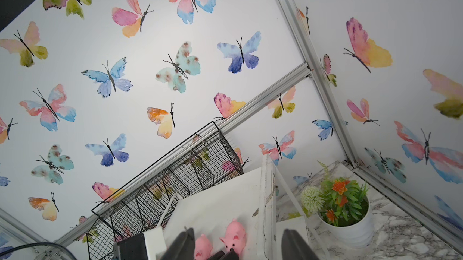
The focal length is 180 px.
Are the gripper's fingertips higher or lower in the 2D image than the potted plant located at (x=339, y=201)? lower
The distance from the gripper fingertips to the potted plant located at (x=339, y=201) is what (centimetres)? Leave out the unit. 43.7
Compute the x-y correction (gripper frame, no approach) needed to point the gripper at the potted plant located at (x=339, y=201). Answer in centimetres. right: 25.3; down: 23.4
